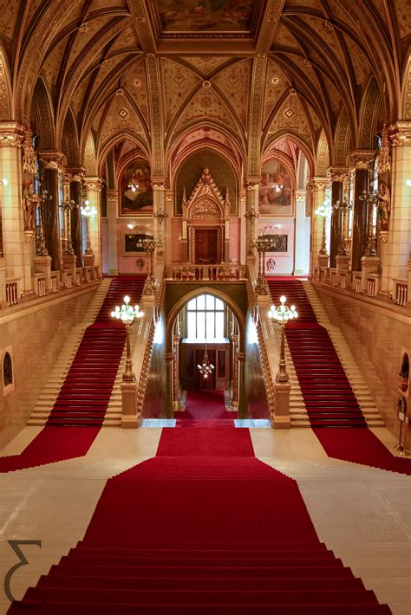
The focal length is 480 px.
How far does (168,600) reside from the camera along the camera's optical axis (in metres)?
3.31

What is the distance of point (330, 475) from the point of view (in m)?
7.45

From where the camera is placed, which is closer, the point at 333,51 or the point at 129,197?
the point at 333,51

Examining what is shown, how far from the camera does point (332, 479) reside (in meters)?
6.97

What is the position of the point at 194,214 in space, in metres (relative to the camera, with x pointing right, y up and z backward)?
(-0.61, 5.28, -27.30)

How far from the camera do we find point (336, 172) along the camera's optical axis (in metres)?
19.4

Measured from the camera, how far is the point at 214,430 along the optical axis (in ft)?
40.5

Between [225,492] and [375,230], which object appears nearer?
[225,492]

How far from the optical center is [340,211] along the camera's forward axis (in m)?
20.0

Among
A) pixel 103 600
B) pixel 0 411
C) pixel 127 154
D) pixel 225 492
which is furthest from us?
pixel 127 154

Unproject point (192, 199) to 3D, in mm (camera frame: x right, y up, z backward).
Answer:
(-705, 6055, -27047)

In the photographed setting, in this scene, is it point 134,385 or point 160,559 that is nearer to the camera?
point 160,559

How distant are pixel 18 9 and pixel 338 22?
9182mm

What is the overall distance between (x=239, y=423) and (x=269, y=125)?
13.5 meters

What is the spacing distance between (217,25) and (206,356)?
16.3 m

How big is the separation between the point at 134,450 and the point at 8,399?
330 centimetres

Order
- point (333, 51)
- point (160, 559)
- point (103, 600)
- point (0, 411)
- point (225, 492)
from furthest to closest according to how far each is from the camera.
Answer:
point (333, 51)
point (0, 411)
point (225, 492)
point (160, 559)
point (103, 600)

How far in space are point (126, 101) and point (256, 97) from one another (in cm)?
552

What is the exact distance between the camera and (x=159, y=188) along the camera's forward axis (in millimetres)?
21062

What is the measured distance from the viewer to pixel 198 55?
1789cm

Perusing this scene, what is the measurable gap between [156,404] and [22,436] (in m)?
6.37

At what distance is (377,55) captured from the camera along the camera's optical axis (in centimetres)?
1312

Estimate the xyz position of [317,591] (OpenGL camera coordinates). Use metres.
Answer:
(0.80, -2.04, -3.46)
